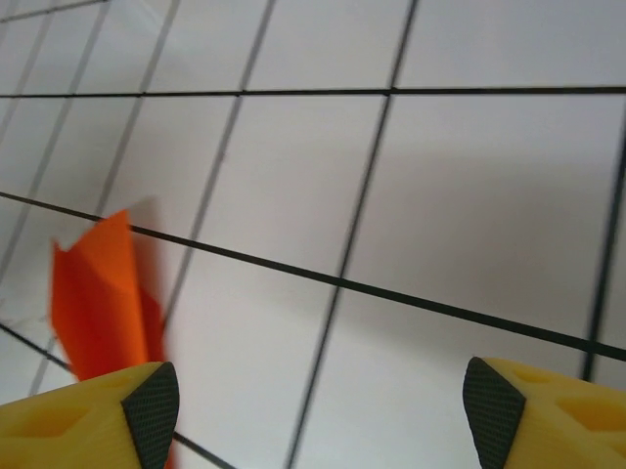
Looking at the point at x=55, y=158 and the point at x=557, y=381, what sits nearer the lens is the point at x=557, y=381.
Looking at the point at x=112, y=380 and the point at x=595, y=325, what sits nearer the lens is the point at x=112, y=380.
The estimated depth of the point at x=332, y=62 from the camera is 8.6 inches.
Comparing the point at x=430, y=370 and the point at x=145, y=87, the smaller distance from the camera belongs to the point at x=430, y=370.
The point at x=145, y=87 and the point at x=430, y=370 are 11.1 inches apart.
Taking depth into account, the point at x=55, y=158 and the point at x=112, y=380 are 12.6 inches apart.
Between the point at x=557, y=381 and the point at x=332, y=62, the distance is 7.7 inches.
